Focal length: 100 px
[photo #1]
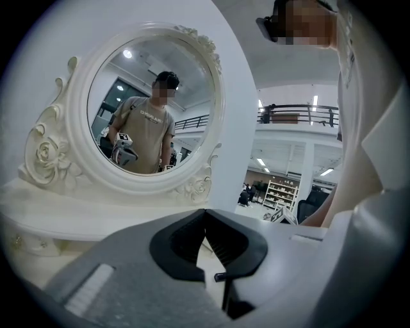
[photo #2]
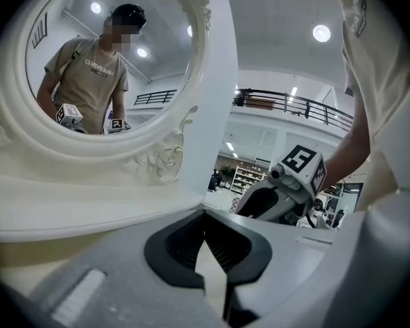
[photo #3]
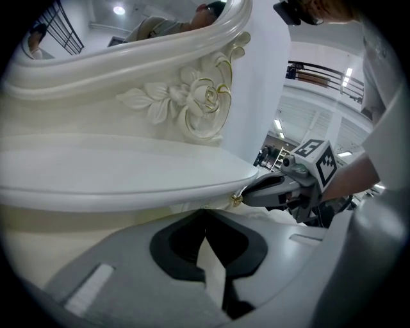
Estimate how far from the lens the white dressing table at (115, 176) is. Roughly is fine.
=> 5 cm
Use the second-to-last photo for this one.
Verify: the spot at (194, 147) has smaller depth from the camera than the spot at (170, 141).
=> no
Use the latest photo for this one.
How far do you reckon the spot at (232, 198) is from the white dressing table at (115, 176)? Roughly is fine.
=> 16 cm
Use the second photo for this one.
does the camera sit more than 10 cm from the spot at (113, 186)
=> yes
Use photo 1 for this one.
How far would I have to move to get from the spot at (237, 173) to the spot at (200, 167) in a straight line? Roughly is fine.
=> 47 cm
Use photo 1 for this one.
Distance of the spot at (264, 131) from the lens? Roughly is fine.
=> 273 cm
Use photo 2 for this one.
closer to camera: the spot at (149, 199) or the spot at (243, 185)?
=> the spot at (149, 199)
